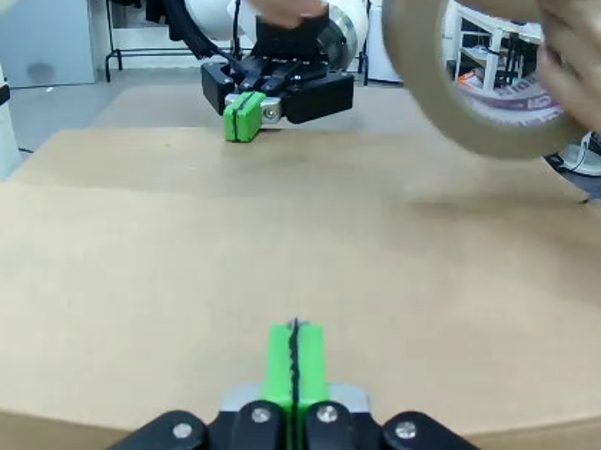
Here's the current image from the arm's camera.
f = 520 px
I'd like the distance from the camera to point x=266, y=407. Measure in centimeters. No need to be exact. It's about 12 cm away.
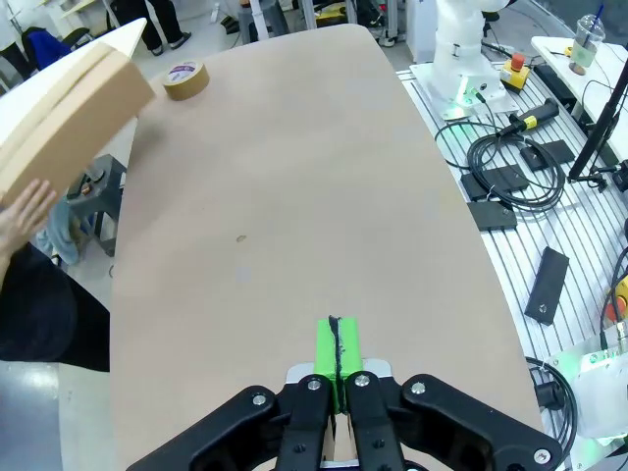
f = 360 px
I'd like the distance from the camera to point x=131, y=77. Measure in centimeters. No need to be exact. It's about 54 cm away.
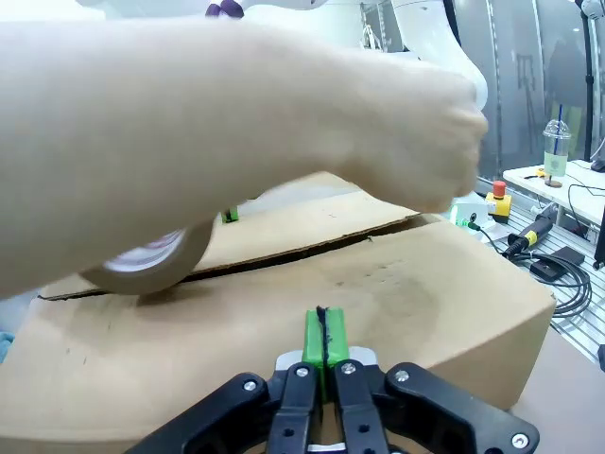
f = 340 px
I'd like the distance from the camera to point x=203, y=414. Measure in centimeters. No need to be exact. It's about 8 cm away.
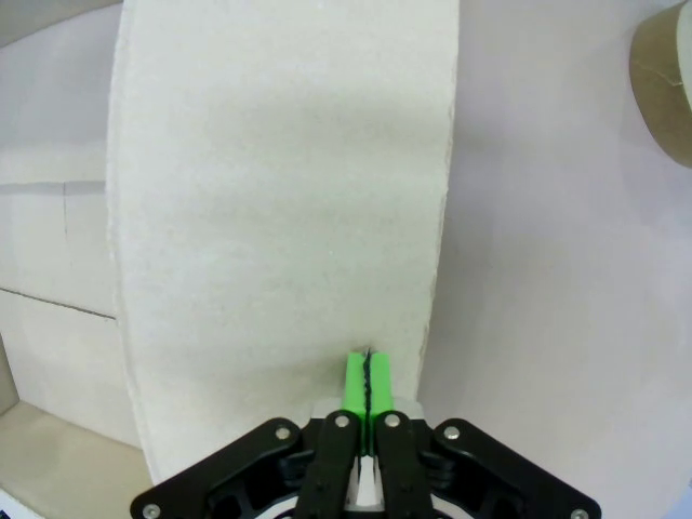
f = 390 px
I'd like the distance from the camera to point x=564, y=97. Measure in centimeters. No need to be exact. It's about 18 cm away.
